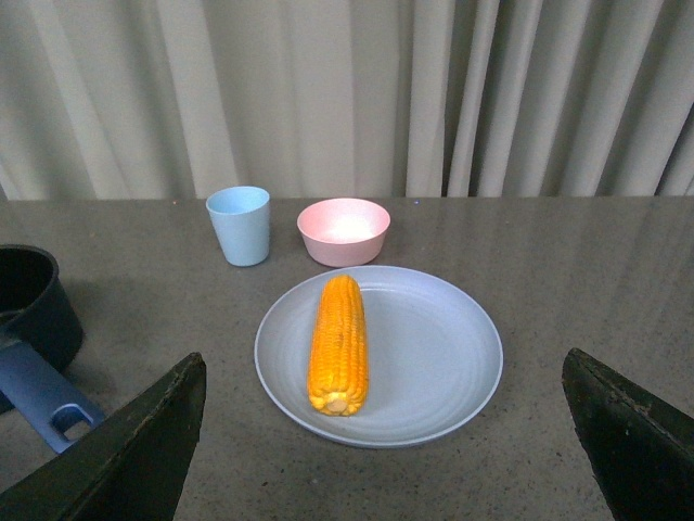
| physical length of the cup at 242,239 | 9.9 centimeters |
